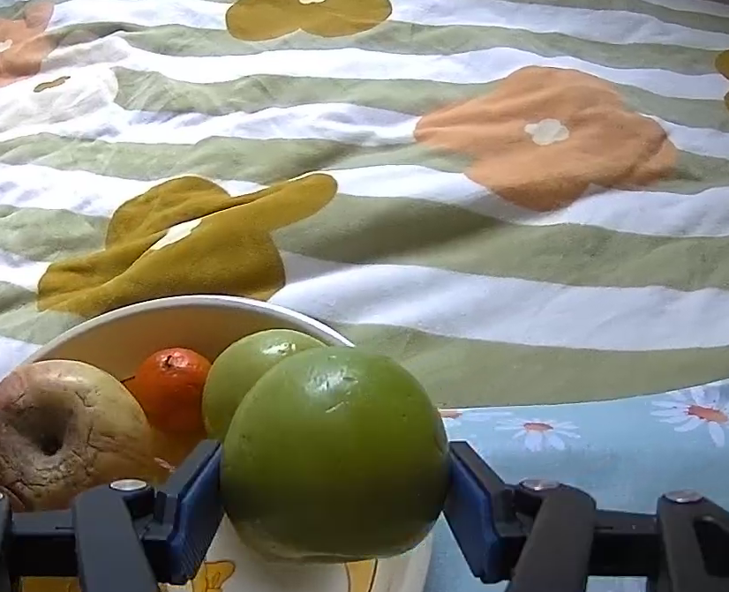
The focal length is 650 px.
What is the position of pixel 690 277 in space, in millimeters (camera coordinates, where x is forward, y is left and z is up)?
(539, -292, 17)

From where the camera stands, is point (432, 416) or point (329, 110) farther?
point (329, 110)

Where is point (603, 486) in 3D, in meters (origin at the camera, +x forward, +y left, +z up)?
(0.245, -0.096, -0.076)

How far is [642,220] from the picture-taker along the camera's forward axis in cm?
59.4

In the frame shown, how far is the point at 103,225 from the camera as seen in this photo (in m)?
0.68

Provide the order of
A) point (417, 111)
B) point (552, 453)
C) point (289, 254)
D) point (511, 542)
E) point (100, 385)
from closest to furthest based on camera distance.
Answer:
1. point (511, 542)
2. point (100, 385)
3. point (552, 453)
4. point (289, 254)
5. point (417, 111)

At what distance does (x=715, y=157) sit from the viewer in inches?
25.59

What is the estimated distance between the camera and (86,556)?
0.243 feet

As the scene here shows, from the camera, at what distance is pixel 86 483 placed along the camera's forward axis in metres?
0.20

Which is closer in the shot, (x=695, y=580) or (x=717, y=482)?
(x=695, y=580)

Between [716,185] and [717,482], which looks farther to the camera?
[716,185]

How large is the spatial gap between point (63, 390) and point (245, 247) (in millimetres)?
380

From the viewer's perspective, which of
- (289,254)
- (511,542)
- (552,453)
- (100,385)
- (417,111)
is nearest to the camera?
(511,542)

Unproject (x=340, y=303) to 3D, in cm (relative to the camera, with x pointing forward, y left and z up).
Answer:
(55.5, 2.0, -0.6)

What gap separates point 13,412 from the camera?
208 millimetres

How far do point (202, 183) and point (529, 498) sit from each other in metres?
0.65

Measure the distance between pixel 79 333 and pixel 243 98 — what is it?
590 millimetres

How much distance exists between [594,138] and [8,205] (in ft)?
2.26

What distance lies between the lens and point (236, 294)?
0.57 meters

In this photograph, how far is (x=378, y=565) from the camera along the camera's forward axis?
22.2cm

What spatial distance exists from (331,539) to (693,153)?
0.69m

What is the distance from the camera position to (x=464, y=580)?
0.23 meters

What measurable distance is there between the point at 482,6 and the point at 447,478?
916mm
